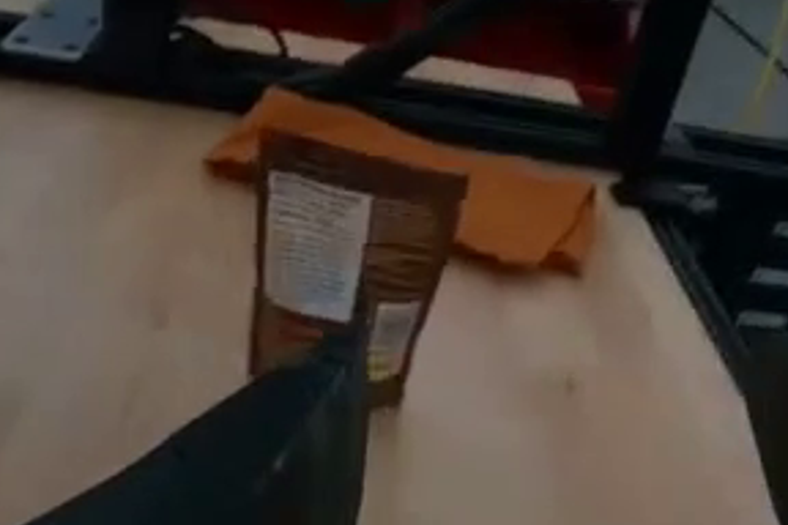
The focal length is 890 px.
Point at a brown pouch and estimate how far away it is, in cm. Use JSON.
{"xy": [357, 211], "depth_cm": 33.9}
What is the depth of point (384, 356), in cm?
37.7
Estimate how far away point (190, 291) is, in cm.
43.6
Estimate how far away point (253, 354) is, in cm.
38.6
